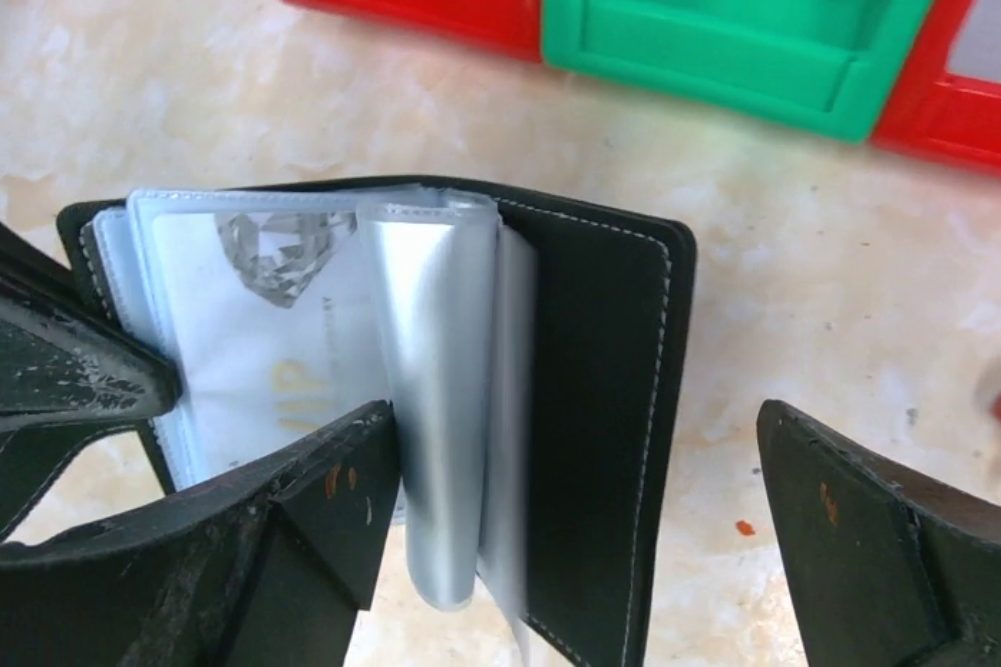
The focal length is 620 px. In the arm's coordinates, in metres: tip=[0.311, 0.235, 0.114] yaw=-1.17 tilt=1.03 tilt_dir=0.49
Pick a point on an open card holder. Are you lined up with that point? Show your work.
Open card holder: at (601, 337)
Spot straight below the gripper: (576, 412)
Offset right in the picture ≈ 0.008 m
Offset up in the picture ≈ 0.015 m
Picture right, in the arm's axes = (cos(yaw), sin(yaw)) = (cos(-1.17), sin(-1.17)) = (0.390, -0.921)
Picture up, in the arm's axes = (-sin(yaw), cos(yaw)) = (0.921, 0.390)
Move = offset right * picture right + offset up * picture up = 0.008 * (0.390, -0.921) + 0.015 * (0.921, 0.390) = (0.017, -0.002) m
New position = tip + move = (0.311, 0.235) + (0.017, -0.002) = (0.328, 0.233) m
Distance to move = sqrt(0.017^2 + (-0.002)^2) = 0.017 m
Lined up (within 0.02 m)? 0.017 < 0.02, so yes
